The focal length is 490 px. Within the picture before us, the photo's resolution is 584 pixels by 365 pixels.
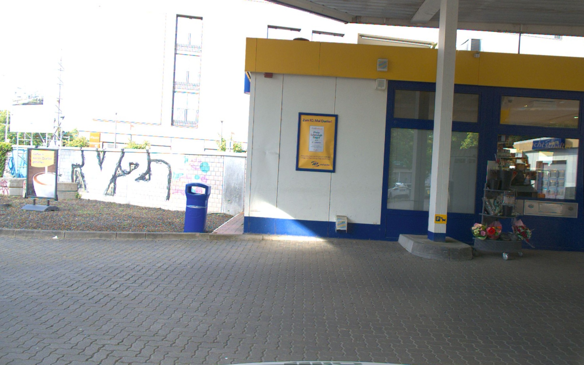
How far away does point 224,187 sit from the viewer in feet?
46.4

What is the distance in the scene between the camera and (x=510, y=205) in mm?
8364

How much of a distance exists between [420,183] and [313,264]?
315 cm

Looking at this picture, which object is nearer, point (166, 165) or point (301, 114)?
point (301, 114)

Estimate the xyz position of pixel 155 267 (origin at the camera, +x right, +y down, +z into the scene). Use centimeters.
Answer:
(-199, 119, 695)

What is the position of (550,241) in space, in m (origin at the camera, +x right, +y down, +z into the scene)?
(4.82, 1.13, 9.30)

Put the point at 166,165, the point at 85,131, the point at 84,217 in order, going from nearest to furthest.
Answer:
1. the point at 84,217
2. the point at 166,165
3. the point at 85,131

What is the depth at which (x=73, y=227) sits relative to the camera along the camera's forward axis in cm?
989

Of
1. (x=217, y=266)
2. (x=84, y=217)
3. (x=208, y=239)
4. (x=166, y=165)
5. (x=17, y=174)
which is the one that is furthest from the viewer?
(x=17, y=174)

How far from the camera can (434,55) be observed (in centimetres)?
915

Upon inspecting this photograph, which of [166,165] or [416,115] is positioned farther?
[166,165]

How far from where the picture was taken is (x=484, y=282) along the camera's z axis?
259 inches

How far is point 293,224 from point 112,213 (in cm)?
578

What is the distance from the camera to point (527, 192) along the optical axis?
36.0ft

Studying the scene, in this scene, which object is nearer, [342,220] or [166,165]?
[342,220]

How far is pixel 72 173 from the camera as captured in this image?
18689mm

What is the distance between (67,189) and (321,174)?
41.3 feet

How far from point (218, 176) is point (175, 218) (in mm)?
2442

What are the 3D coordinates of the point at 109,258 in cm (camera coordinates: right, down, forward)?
(-286, 115, 751)

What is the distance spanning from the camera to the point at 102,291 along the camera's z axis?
5692 mm

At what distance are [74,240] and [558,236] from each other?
9091mm

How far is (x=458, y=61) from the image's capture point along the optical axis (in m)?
9.16

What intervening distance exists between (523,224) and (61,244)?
8503mm
